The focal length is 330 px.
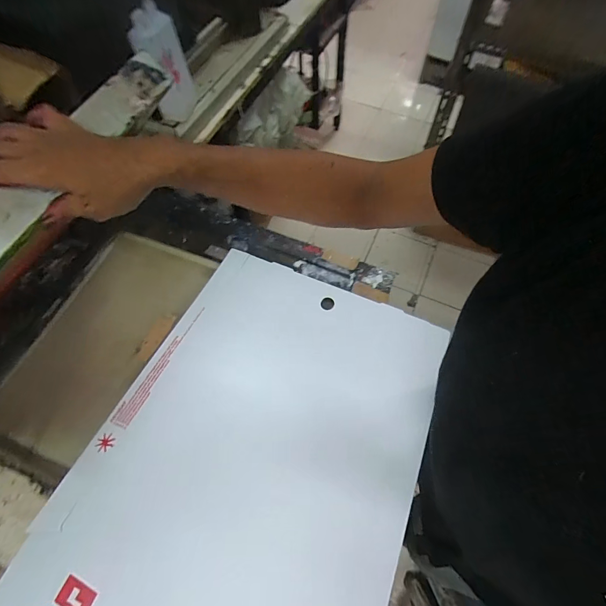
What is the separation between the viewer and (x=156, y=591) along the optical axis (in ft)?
1.348

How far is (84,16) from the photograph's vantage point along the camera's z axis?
0.645 metres

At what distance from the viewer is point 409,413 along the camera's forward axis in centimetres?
54.6

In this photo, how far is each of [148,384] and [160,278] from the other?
0.828 feet

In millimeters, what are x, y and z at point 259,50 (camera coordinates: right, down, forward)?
(-125, -753, 1010)

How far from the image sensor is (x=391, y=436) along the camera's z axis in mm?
530

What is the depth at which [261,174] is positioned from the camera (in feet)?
1.119

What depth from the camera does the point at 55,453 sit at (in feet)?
1.857

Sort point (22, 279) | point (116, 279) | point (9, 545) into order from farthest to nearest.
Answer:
point (116, 279) > point (22, 279) > point (9, 545)

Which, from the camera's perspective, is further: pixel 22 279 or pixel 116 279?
pixel 116 279

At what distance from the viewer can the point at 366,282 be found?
25.85 inches

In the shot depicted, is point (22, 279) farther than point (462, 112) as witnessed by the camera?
No

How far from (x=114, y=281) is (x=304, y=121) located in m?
1.204

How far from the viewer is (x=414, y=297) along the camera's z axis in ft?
4.916

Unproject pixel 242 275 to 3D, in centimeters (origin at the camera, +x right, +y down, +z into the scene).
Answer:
(-11.7, -5.4, 66.2)

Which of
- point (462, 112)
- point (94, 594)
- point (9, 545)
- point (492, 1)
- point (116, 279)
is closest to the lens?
point (94, 594)

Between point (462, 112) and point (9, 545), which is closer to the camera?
point (9, 545)

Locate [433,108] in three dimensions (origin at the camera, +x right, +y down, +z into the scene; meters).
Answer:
(0.880, -1.290, 2.178)

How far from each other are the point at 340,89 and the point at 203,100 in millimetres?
1214

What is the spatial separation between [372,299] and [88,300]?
573mm

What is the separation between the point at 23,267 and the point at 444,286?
1563 millimetres

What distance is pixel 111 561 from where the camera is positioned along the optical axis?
0.429m

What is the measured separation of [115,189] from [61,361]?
1.629 feet
